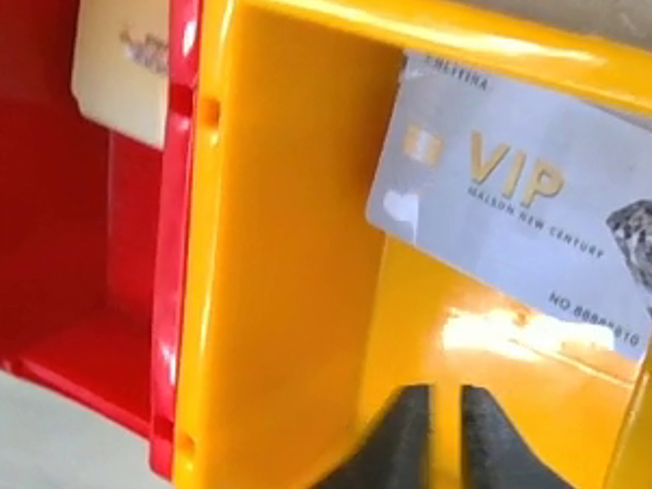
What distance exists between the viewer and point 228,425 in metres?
0.23

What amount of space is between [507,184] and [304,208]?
0.05m

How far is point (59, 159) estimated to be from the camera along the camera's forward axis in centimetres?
31.0

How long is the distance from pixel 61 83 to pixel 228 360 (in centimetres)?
13.2

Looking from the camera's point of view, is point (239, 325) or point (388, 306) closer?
point (239, 325)

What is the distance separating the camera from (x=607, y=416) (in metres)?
0.23

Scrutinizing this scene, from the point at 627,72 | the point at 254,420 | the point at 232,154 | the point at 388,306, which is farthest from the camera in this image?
the point at 388,306

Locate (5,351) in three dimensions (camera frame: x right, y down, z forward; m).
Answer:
(-0.113, 0.039, 0.319)

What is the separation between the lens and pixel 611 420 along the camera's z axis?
0.769ft

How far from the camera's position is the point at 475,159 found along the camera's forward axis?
0.699 ft

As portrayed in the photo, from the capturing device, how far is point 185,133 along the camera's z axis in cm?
20.0

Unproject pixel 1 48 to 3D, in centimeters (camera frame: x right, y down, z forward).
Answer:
(-9.7, -5.9, 27.9)

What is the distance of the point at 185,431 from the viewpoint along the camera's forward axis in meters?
0.22

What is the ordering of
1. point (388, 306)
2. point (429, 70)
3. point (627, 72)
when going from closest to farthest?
point (627, 72)
point (429, 70)
point (388, 306)

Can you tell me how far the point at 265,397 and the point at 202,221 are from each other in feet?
0.20

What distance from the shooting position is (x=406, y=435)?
4.45 inches

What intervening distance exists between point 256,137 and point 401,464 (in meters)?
0.11

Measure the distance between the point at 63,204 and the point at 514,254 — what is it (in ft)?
0.57

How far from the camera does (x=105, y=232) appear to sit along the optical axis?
0.34 m

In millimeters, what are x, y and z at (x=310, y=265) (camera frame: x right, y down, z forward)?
(-4, 6, 233)

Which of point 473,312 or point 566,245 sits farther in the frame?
point 473,312
